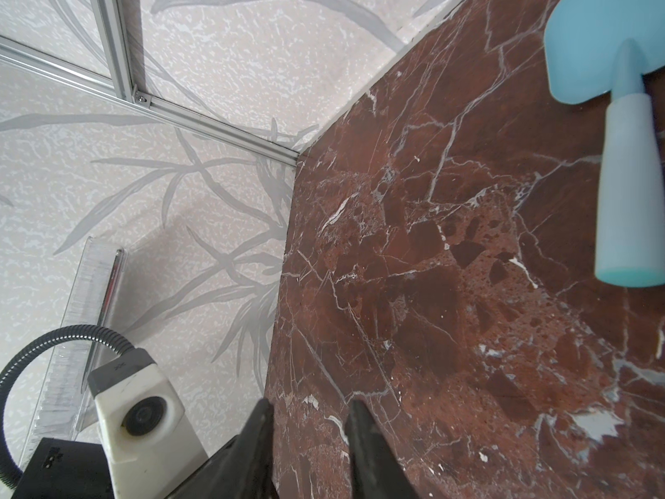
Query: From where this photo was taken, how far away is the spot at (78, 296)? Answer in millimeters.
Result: 423
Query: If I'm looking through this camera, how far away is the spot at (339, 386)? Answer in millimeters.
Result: 383
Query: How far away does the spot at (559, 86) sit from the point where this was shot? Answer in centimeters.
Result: 21.3
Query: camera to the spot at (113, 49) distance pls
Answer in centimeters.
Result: 43.5
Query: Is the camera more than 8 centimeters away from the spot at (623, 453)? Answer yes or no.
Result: Yes.
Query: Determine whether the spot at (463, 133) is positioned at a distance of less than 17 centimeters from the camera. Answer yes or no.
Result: No.
